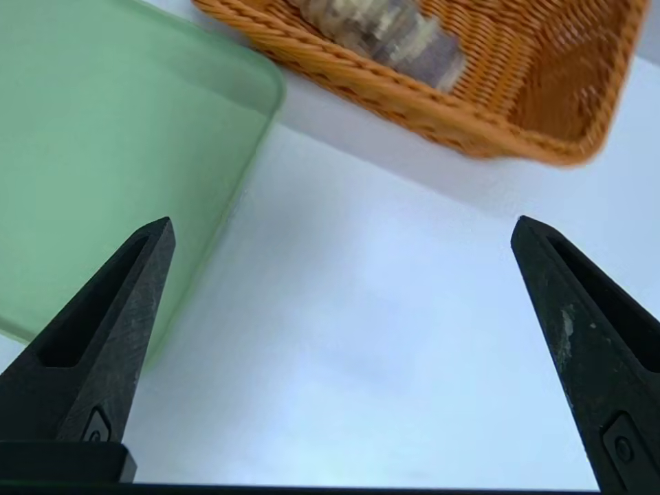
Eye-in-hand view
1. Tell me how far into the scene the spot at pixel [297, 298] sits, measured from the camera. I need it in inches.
12.9
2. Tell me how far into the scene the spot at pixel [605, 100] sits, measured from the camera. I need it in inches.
11.7
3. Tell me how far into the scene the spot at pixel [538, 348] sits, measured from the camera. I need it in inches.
13.7
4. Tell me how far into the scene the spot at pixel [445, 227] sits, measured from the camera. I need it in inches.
14.1
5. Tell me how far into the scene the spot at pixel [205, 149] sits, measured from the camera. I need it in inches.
13.4
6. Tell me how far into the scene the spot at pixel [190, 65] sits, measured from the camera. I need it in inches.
13.9
